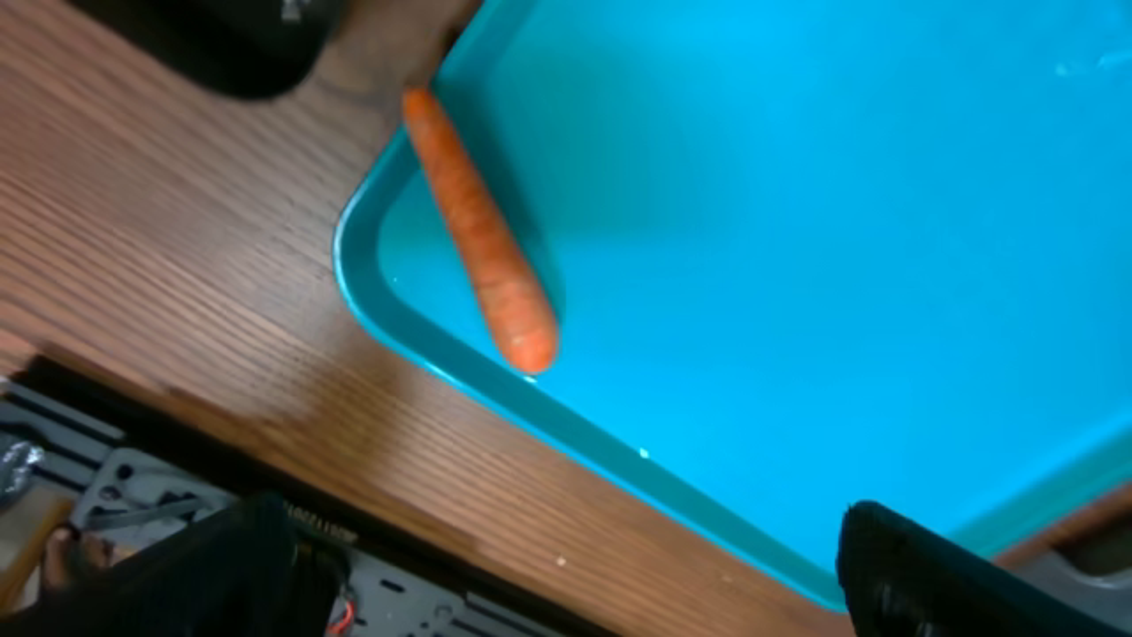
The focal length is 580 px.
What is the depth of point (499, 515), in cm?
33.8
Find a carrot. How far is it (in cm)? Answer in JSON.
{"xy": [520, 321], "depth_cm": 23.5}
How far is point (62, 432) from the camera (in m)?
0.266
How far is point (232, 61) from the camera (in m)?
0.190
